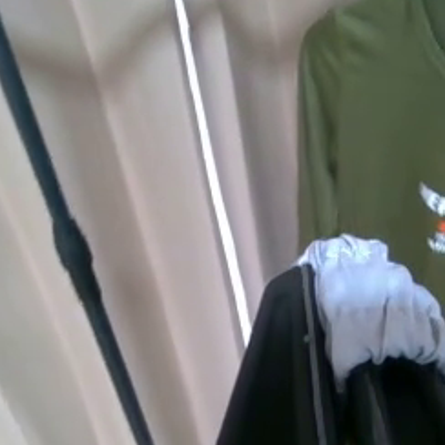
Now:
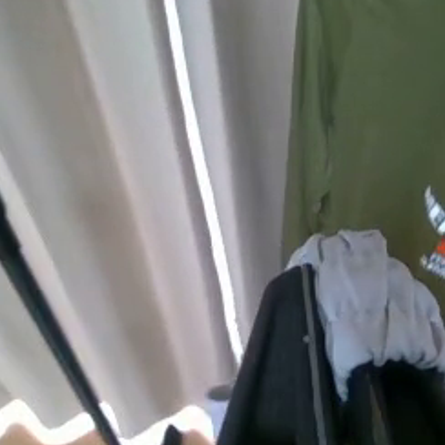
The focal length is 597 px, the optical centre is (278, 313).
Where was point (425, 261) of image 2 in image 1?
[431, 242]
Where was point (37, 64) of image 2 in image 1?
[87, 163]
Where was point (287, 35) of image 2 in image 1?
[283, 108]
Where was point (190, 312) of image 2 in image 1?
[217, 381]
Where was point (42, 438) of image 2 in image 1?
out of view
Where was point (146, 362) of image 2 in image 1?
out of view
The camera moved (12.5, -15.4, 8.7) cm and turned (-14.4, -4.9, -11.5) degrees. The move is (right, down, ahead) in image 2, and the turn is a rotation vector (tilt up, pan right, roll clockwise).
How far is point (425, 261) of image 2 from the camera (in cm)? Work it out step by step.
Match in image 1: (431, 242)
Lens distortion: small
Without the rotation = (431, 242) rotated by (14.4, 4.9, 11.5) degrees = (526, 120)
Shift in y = 120 − 261 = -141 px
Pixels from centre = 120 − 313 = -193 px
Depth = (focal length × move down − pixels from centre × move ahead) ÷ shift = (597 × (-15.4) − (-193) × 8.7) ÷ (-141) = (-9193.8 − (-1679.1)) ÷ (-141) = -7514.7 ÷ (-141) = 53.3 cm
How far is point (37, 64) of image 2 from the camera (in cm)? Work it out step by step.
Match in image 1: (87, 163)
Lens distortion: small
Without the rotation = (87, 163) rotated by (14.4, 4.9, 11.5) degrees = (176, -39)
Shift in x = 176 − 37 = 139 px
Pixels from centre = 176 − 278 = -102 px
Depth = (focal length × move right − pixels from centre × move ahead) ÷ shift = (597 × 12.5 − (-102) × 8.7) ÷ 139 = (7462.5 − (-887.4)) ÷ 139 = 8349.9 ÷ 139 = 60.1 cm
